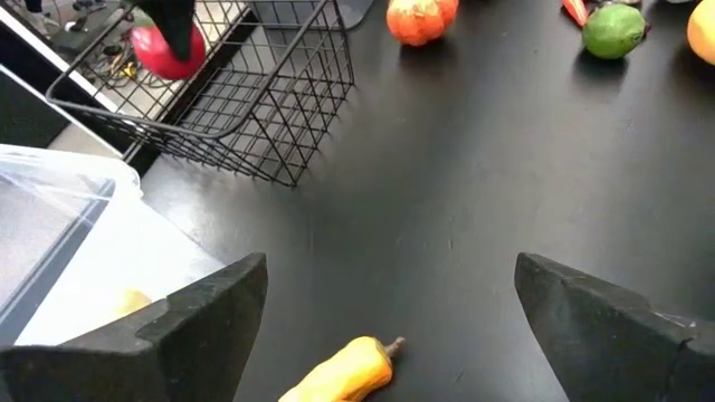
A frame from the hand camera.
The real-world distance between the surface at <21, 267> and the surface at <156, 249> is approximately 25.6 cm.
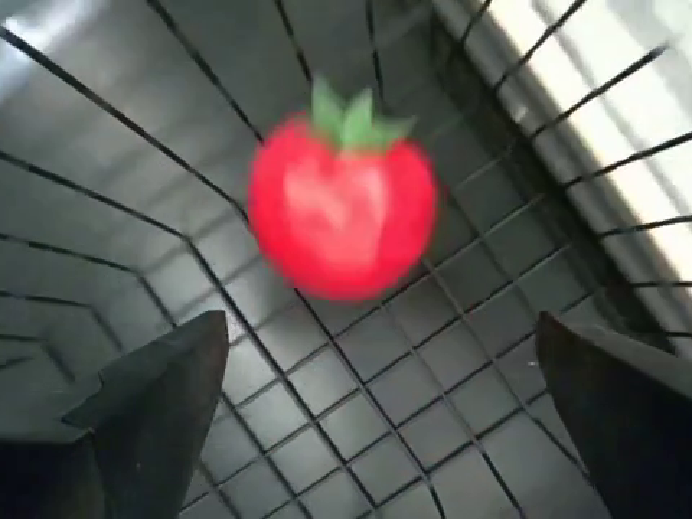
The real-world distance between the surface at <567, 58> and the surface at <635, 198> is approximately 6.8 cm.
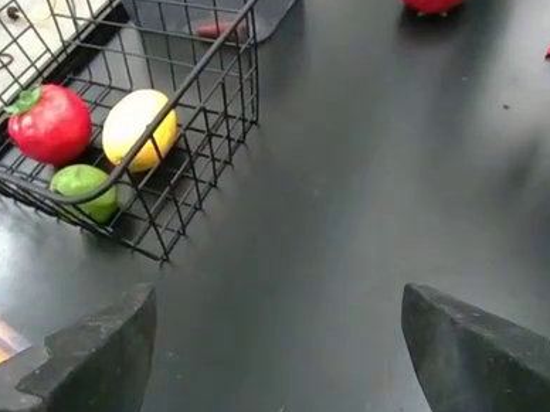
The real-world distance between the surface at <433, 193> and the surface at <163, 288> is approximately 21.2 cm.
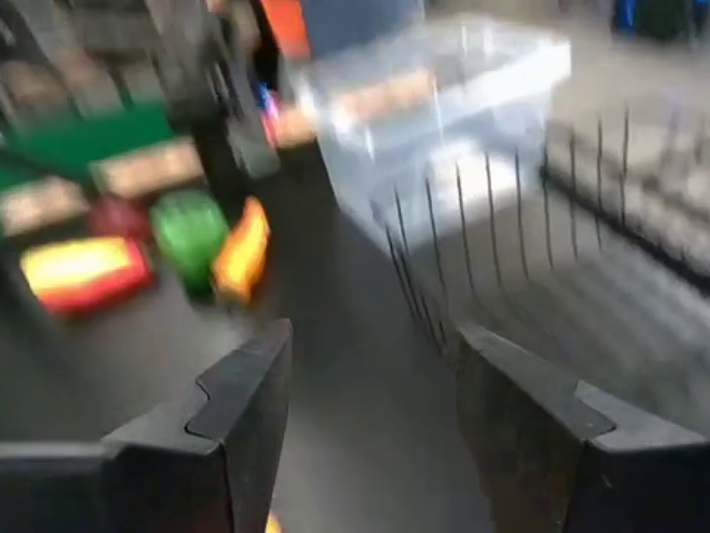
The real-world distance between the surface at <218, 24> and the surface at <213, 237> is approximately 20.8 cm.
